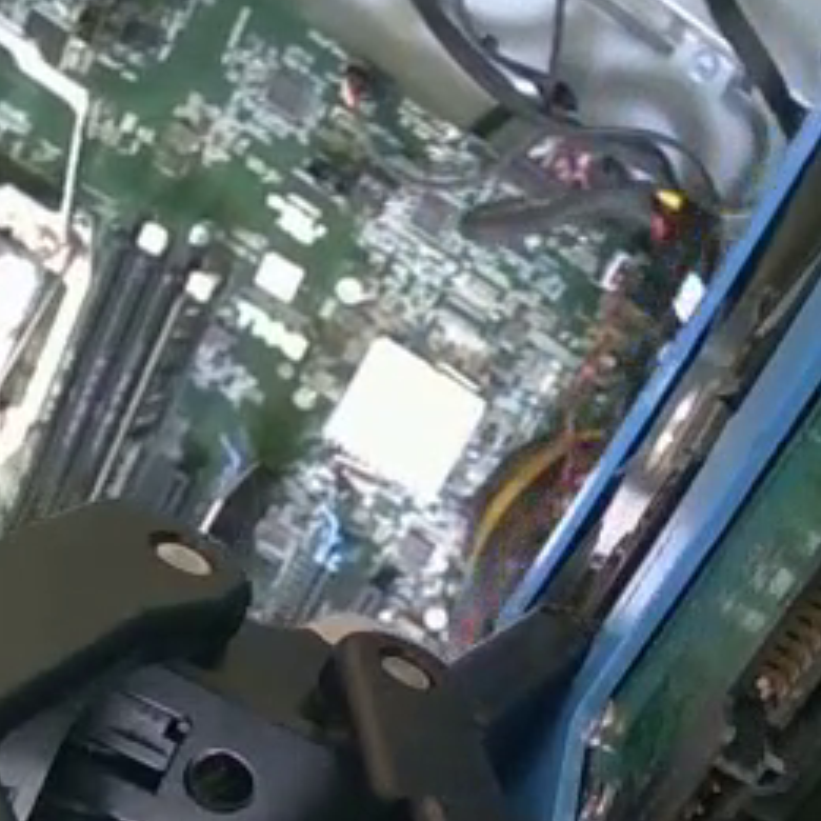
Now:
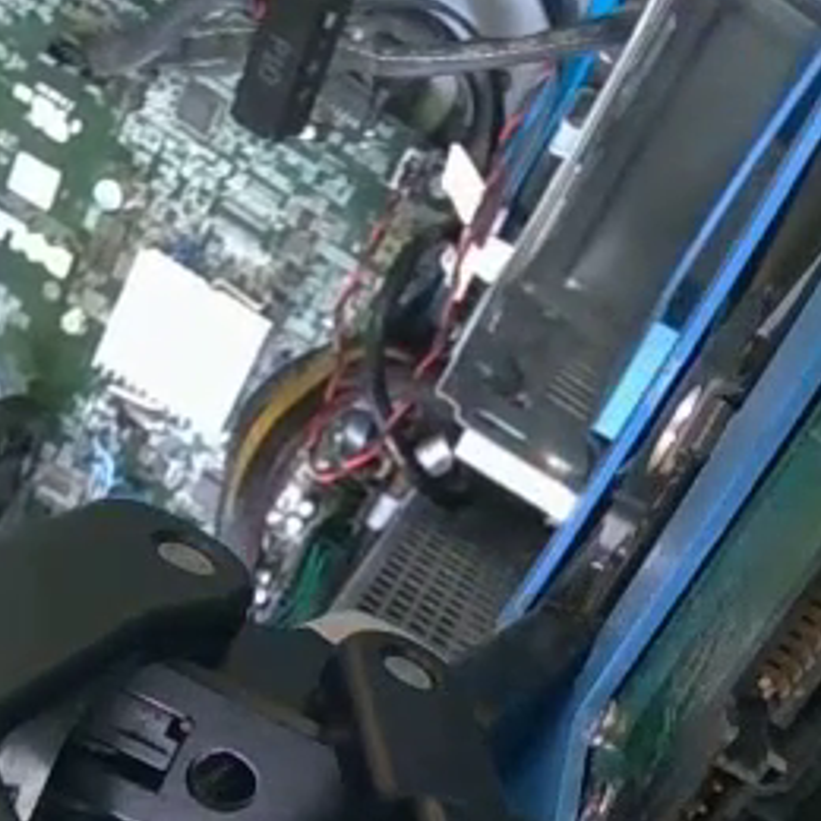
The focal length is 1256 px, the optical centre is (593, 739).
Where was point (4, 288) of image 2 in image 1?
[243, 369]
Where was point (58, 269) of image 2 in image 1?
[293, 353]
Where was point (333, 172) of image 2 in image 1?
[547, 271]
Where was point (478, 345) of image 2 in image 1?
hidden
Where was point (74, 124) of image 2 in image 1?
[319, 229]
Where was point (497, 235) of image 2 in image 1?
hidden
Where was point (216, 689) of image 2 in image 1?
on the gripper
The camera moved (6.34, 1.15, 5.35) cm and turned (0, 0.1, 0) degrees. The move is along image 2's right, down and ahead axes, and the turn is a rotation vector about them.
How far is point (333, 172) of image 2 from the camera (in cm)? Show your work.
Same point in image 1: (547, 271)
Lens distortion: small
Corrected for the turn = (547, 271) rotated by (0, -0.1, 0) degrees = (545, 271)
Shift in x = 545 - 333 = 212 px
Pixels from centre = 545 - 593 = -48 px
Depth = (focal length * move right - pixels from centre * move ahead) / shift = (1256 * 6.34 - (-48) * 5.35) / 212 = (7963.04 - (-256.8)) / 212 = 8219.84 / 212 = 38.8 cm
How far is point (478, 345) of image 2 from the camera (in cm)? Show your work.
Same point in image 1: hidden, so can't triangulate
Depth by eye ~ 27.7 cm
